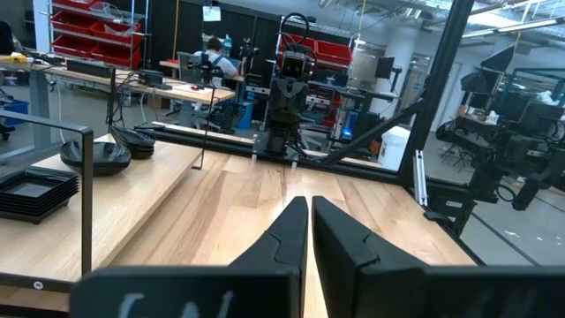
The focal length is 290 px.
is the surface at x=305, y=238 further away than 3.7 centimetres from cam Yes.
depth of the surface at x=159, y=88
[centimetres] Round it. 193 centimetres.
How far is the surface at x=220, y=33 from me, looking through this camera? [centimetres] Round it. 374 centimetres.
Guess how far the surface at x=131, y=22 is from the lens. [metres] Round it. 3.74 metres.
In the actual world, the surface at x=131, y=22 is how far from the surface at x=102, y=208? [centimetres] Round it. 428 centimetres.
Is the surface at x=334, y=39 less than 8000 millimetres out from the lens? Yes.
